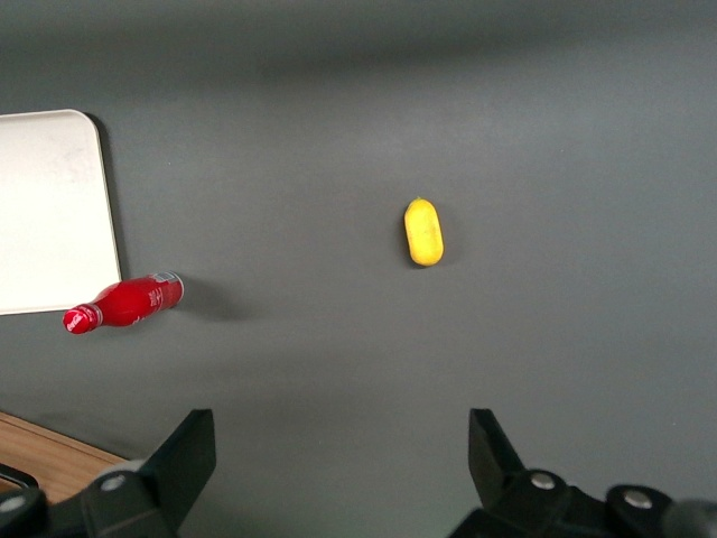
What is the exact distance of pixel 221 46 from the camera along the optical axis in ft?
1.87

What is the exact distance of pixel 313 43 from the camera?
1.870 feet

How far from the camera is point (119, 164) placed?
23.05 inches

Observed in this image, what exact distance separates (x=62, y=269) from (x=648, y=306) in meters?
0.83

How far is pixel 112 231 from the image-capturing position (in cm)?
59.4

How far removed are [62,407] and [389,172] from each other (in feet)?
1.91

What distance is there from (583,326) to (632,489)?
584 millimetres

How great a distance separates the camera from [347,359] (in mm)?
617

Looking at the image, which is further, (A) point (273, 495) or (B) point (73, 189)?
(A) point (273, 495)

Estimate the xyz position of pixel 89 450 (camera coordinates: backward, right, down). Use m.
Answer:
(-0.614, -0.395, 0.259)

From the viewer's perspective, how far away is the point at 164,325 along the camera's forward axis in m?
0.61

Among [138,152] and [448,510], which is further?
[448,510]

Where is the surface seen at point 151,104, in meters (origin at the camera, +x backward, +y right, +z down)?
(-0.577, -0.285, -0.222)

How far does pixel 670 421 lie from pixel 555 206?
0.37 m

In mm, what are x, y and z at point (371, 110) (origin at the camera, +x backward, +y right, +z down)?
(-580, 11, -214)

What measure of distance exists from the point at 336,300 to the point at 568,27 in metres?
0.48

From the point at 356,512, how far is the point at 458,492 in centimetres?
15.6

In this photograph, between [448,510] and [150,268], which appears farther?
[448,510]

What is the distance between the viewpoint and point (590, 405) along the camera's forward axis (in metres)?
0.63

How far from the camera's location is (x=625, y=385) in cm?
62.4

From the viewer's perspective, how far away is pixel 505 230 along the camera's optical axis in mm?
598
